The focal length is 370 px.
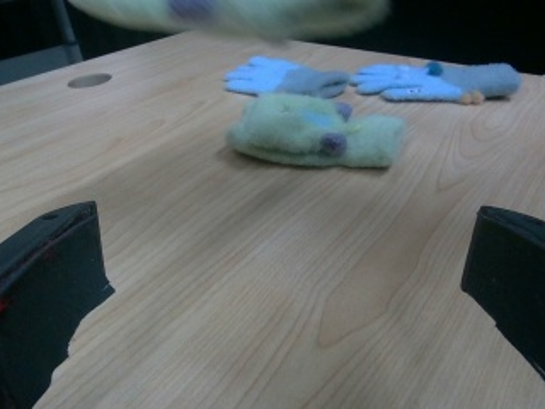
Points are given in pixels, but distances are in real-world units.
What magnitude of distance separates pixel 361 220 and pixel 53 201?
18.6 cm

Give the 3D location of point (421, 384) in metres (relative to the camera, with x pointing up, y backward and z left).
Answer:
(-0.063, -0.131, -0.052)

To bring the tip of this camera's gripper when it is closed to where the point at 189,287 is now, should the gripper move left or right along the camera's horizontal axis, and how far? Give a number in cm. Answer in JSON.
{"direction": "left", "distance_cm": 4.0}

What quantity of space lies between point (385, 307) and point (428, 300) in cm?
1.9

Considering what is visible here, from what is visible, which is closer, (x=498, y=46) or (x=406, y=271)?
(x=406, y=271)

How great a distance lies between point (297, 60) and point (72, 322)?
1.382 ft

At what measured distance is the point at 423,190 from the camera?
0.22 meters

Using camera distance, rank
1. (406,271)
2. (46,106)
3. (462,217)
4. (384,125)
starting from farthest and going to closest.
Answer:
(46,106) → (384,125) → (462,217) → (406,271)

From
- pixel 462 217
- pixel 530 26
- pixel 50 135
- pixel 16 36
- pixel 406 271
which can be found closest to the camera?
pixel 406 271

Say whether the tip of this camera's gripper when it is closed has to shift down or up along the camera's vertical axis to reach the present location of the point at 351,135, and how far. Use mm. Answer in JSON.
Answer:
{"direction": "up", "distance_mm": 53}

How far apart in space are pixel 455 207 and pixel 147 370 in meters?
0.18

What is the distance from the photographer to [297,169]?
246 mm

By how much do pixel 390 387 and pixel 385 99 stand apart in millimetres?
262

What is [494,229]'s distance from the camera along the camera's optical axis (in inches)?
3.31

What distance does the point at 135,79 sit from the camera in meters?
0.41

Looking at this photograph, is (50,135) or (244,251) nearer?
(244,251)

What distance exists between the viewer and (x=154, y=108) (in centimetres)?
33.8

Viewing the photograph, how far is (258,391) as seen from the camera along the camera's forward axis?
0.13m

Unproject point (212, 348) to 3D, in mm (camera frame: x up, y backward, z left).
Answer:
(-56, -142, 24)

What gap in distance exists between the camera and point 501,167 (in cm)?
24.1

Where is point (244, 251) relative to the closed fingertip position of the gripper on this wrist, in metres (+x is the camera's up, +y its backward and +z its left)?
(-0.016, -0.071, 0.016)

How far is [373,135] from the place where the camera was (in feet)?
0.79

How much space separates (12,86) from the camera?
16.24 inches

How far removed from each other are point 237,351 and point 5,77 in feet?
6.01

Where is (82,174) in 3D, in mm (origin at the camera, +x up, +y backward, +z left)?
(21, -248, 132)

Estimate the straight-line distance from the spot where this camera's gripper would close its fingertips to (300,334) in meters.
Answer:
0.06

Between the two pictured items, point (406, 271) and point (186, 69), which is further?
point (186, 69)
